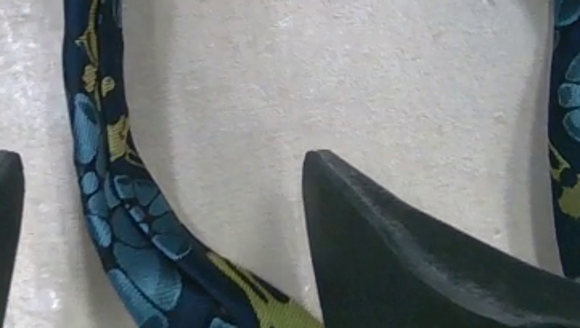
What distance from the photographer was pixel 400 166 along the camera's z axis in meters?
0.173

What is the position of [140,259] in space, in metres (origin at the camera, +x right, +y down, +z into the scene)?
(-0.032, 0.020, 0.149)

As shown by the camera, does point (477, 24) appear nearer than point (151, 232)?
No

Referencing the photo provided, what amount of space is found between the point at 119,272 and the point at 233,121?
48mm

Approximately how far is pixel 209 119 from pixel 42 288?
0.195ft

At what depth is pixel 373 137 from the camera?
0.568ft

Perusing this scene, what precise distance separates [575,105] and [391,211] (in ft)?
0.218

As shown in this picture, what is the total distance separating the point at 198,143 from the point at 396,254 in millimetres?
87

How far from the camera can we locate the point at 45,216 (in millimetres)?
171

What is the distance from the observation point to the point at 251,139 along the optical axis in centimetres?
17.3

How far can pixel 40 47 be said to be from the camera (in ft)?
0.563

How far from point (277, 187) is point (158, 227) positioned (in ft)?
0.106

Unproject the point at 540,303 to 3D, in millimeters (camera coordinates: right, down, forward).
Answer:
(24, 13, 75)

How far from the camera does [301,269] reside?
0.565 ft

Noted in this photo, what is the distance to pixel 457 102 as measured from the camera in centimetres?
17.4

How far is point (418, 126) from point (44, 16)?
0.098 metres

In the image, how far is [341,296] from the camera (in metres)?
0.124

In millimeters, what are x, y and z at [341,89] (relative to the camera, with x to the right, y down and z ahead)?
(12, -18, 173)

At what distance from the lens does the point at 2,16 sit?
0.172m
